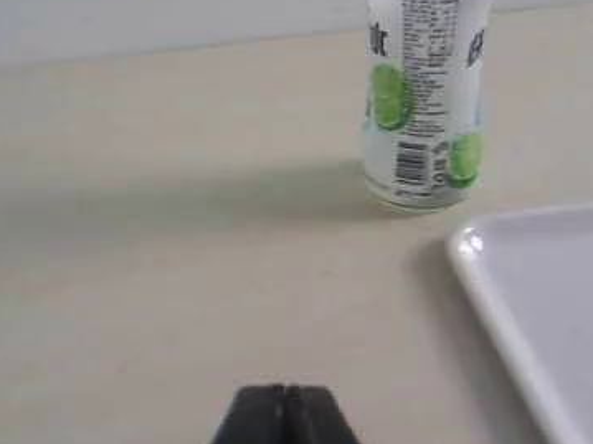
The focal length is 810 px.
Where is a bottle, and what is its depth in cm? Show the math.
Pixel: (422, 86)
Edges: (369, 41), (484, 41)
Size in pixels = 484 - 369 = 115 px
Real size ≈ 5.6 cm
Distance from the camera = focal length × real size / size in pixels = 810 × 5.6 / 115 = 39.4 cm
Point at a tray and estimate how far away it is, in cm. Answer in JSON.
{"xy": [499, 311], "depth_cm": 37.0}
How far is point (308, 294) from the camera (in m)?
0.397
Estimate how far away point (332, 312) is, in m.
0.386
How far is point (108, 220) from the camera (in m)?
0.461
